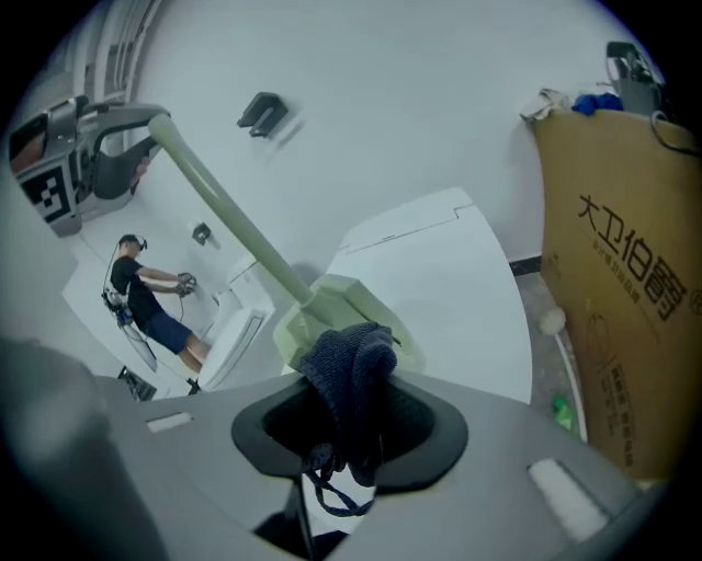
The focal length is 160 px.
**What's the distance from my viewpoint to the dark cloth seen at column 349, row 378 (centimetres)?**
It's about 8.5 cm away.

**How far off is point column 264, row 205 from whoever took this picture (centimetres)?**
Somewhere near 78.3 cm.

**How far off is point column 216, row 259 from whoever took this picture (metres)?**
I'd estimate 1.393 m.

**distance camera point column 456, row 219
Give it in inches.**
It's about 11.6 in away.

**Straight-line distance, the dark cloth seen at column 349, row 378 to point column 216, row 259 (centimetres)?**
Roughly 191.4 cm.

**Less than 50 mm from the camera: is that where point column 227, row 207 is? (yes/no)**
No

